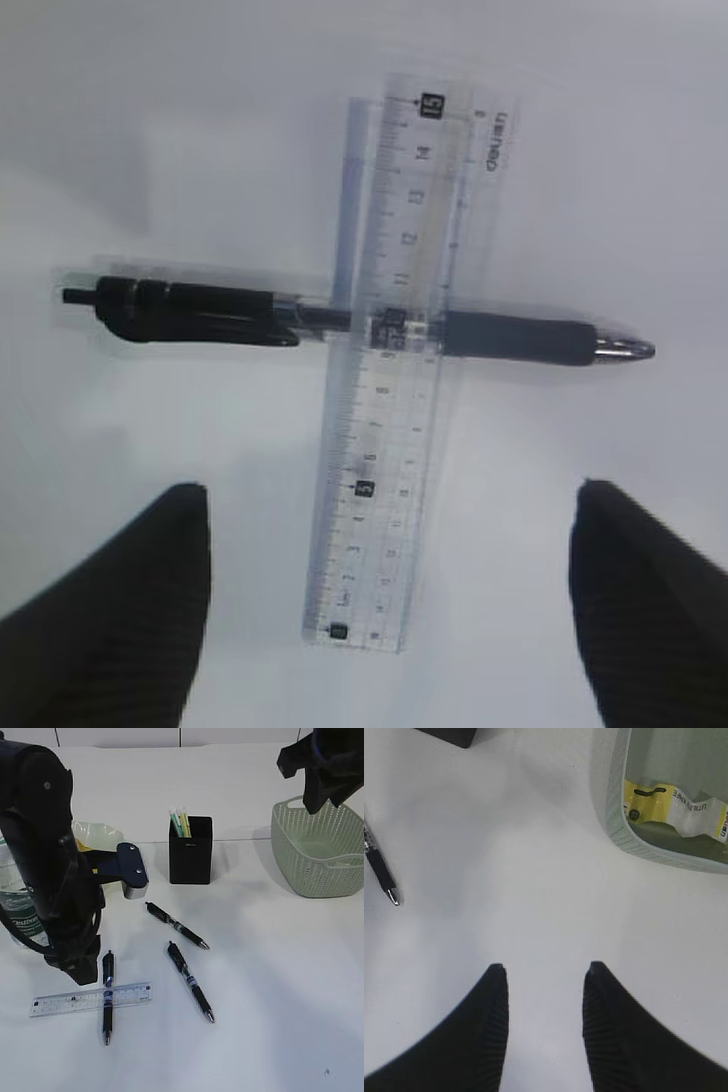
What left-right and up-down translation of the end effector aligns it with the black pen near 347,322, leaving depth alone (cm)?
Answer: Move 1.0 centimeters to the left and 1.0 centimeters up to align with the black pen near 347,322.
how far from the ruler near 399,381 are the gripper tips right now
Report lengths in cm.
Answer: About 7.5 centimeters from the ruler near 399,381.
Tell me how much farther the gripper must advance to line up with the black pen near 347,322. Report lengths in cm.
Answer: About 7.5 centimeters.
